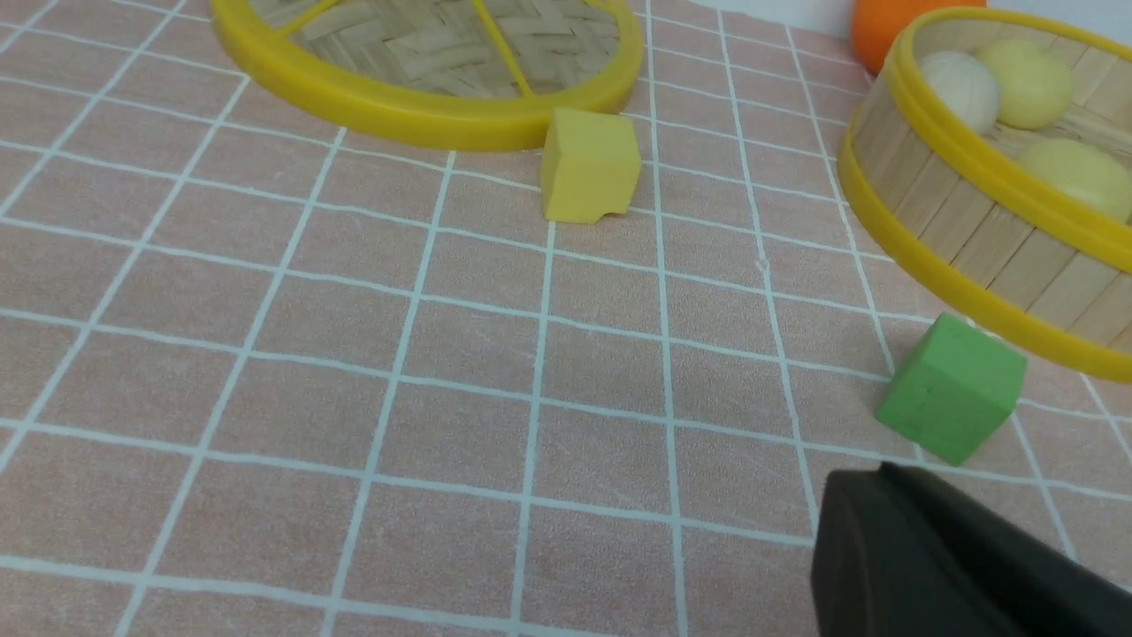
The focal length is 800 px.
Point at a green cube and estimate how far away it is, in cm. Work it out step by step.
Position in the image: (952, 389)
Opposite edges: (921, 447), (988, 334)
Apparent size = sqrt((988 - 921)^2 + (447 - 334)^2) = 131 px
Physical size: about 5.0 cm
Depth = focal length * physical size / apparent size = 800 * 5.0 / 131 = 30.5 cm
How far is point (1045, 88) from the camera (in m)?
0.441
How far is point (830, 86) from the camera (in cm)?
51.3
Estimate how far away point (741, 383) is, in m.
0.317
